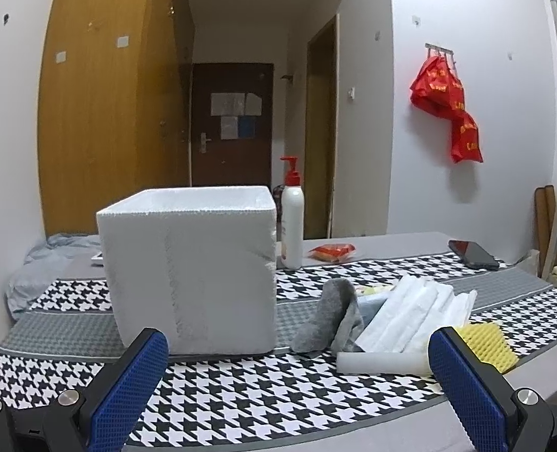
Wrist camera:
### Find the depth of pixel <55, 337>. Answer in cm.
32.1cm

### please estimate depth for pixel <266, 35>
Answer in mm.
3626mm

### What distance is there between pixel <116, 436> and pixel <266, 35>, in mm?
4395mm

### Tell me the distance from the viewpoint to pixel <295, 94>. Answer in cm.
338.8cm

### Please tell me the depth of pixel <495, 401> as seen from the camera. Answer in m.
0.059m

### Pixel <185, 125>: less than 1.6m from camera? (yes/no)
no

